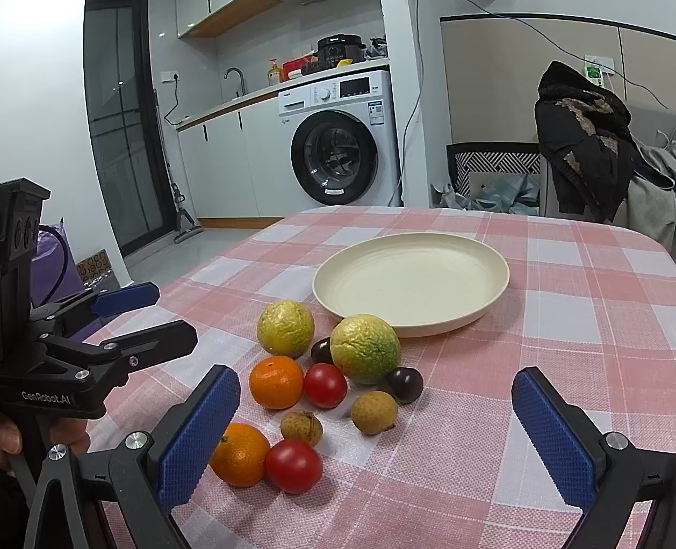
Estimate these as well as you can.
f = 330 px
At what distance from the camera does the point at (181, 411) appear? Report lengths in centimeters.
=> 8.1 centimeters.
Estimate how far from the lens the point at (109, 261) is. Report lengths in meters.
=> Looks like 1.362 meters.
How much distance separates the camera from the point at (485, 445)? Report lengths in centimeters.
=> I'd say 16.1 centimeters.
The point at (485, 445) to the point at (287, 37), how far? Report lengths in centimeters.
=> 258.8 centimeters or so.
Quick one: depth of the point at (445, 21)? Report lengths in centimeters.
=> Somewhere near 138.0 centimeters.
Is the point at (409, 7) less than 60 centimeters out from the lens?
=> No
